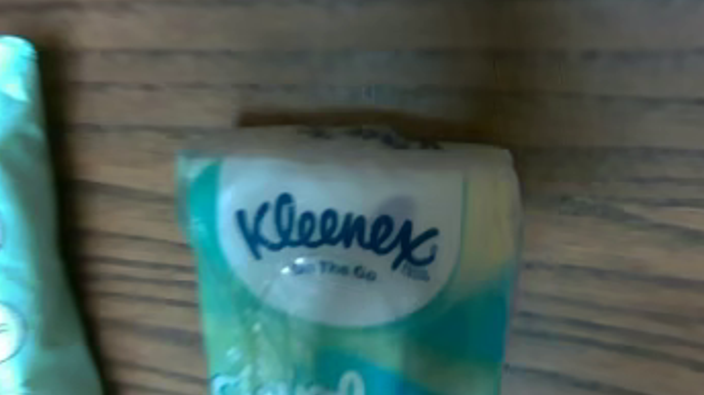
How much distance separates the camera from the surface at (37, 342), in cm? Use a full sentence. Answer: From where the picture was taken, the surface at (37, 342) is about 12.3 cm away.
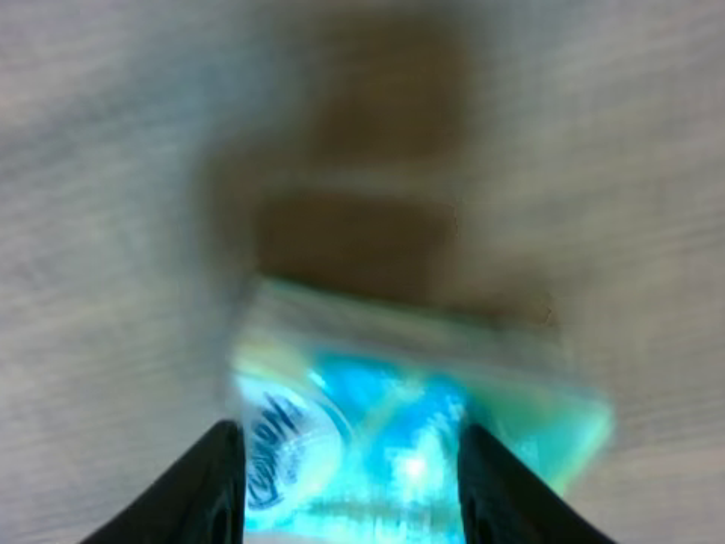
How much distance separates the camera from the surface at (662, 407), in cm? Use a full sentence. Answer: From where the picture was taken, the surface at (662, 407) is about 12.9 cm away.
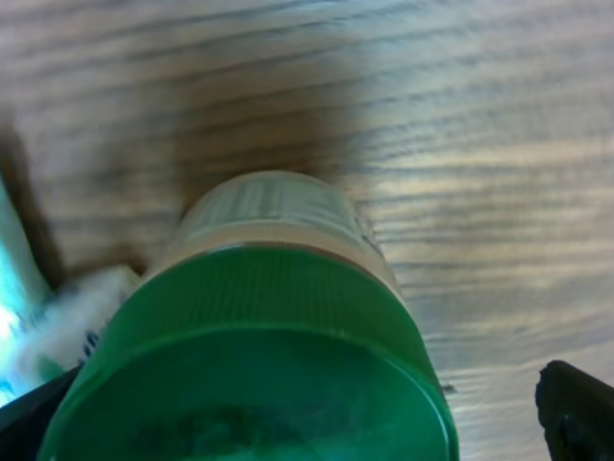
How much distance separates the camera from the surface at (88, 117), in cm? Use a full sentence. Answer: From where the picture was taken, the surface at (88, 117) is about 12.6 cm away.
